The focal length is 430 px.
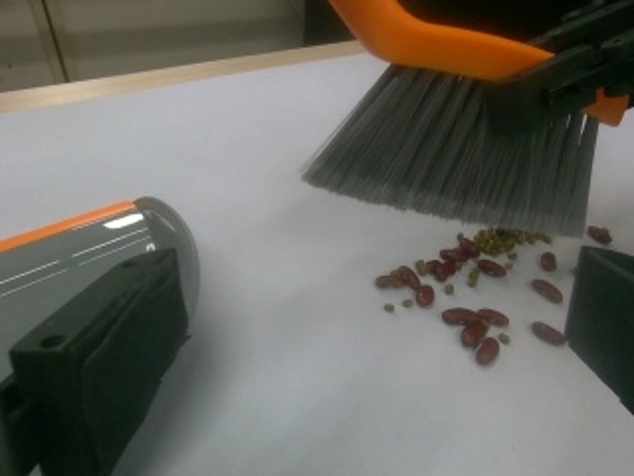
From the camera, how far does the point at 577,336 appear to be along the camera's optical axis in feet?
0.271

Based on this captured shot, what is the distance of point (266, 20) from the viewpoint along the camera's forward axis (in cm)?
155.9

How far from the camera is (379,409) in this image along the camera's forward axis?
0.170 m

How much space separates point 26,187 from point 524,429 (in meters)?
0.298

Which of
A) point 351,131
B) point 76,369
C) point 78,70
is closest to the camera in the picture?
point 76,369

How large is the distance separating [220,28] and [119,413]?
64.21 inches

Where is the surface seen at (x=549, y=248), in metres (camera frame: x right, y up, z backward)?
(0.142, -0.007, -0.257)

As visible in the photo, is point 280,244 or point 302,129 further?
point 302,129

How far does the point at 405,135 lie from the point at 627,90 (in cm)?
8.4

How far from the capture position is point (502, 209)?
19.0 cm

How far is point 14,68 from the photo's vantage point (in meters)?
1.194

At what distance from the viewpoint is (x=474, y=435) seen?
0.539 feet

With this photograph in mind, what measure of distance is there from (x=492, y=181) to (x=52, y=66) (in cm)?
144.0

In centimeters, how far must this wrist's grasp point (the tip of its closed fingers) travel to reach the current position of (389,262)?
12.8

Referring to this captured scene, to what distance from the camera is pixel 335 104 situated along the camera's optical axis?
40.3 centimetres

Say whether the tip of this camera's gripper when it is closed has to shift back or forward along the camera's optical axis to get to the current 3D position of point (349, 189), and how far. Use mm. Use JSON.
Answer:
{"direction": "forward", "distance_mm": 74}

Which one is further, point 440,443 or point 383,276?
point 383,276

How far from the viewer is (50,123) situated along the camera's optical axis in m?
0.330

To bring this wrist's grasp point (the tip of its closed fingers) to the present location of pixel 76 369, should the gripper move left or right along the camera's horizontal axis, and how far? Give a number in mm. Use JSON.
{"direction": "left", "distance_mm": 48}

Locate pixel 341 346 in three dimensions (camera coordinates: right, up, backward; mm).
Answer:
(11, -48, -193)

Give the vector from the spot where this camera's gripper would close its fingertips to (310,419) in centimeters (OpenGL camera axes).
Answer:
(-1.6, -6.2, -5.2)

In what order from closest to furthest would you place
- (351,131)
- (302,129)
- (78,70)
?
(351,131) → (302,129) → (78,70)

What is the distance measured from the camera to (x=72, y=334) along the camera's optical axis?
6.4cm

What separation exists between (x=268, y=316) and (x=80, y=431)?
0.464 ft

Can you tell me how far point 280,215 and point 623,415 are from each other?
0.646 ft

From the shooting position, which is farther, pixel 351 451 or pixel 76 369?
pixel 351 451

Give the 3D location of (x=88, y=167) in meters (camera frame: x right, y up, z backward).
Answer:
(-0.151, 0.047, -0.289)
